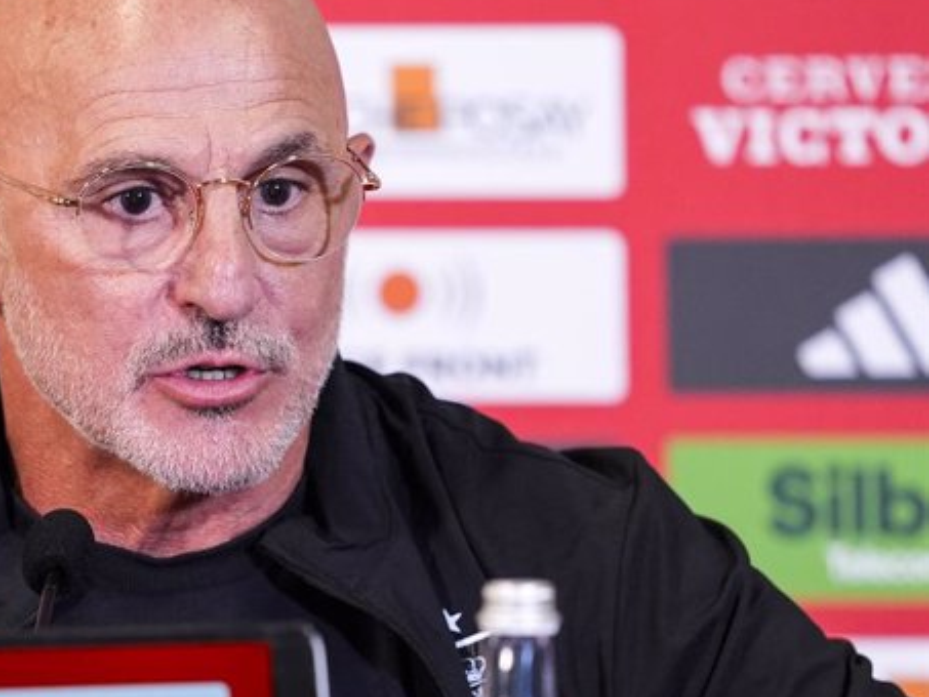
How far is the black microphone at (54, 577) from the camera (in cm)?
472.0
